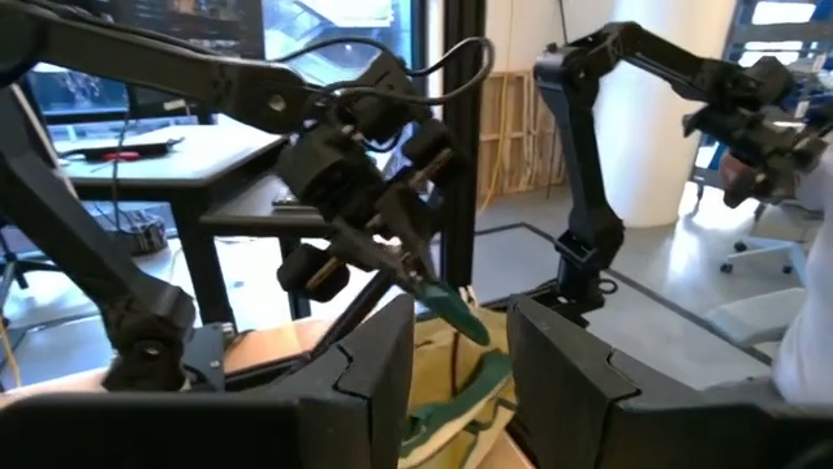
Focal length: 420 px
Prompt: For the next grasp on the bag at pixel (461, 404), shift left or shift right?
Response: Right

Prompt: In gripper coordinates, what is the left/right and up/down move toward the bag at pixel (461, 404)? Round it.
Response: 2 centimeters right, 19 centimeters down

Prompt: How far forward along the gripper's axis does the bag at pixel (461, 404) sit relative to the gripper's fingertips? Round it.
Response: Around 19 centimeters

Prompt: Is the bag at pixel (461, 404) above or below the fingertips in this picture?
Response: Below

